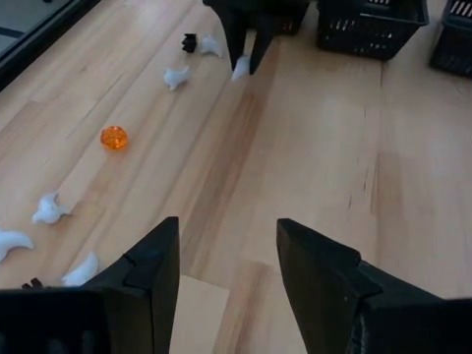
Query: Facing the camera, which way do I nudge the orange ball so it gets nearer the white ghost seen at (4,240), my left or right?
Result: Right.
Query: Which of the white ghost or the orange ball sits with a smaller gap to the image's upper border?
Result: The orange ball.
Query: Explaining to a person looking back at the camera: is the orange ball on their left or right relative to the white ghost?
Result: Left.
